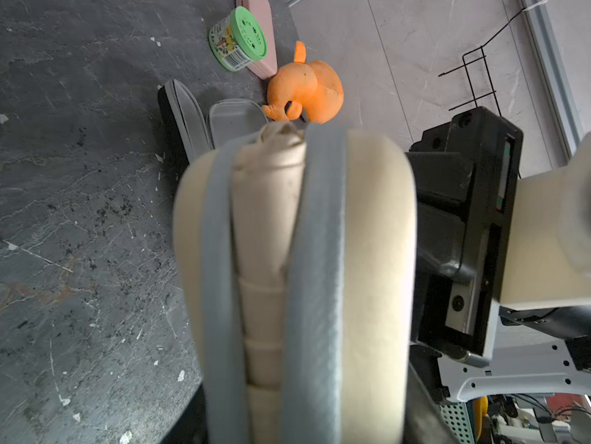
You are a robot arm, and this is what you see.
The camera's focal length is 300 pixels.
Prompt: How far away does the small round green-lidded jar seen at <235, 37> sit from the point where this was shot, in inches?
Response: 15.5

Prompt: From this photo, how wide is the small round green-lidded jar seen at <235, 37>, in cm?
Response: 8.1

